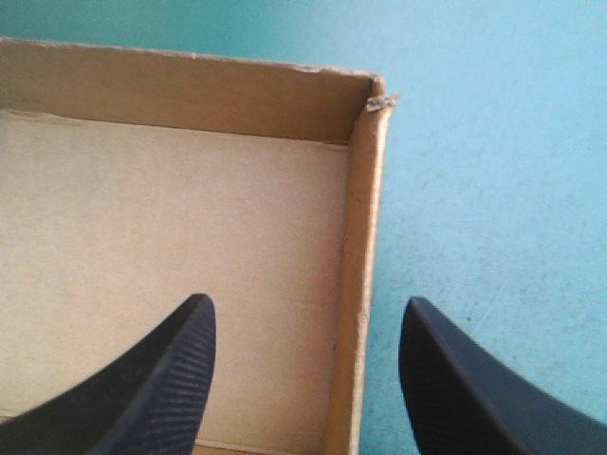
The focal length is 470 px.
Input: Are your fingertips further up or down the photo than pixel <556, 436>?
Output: Up
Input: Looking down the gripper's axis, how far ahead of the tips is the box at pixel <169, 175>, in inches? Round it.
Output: About 6 in
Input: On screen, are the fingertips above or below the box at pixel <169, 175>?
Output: Below
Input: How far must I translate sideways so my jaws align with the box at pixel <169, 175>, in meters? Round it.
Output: Left by 0.08 m
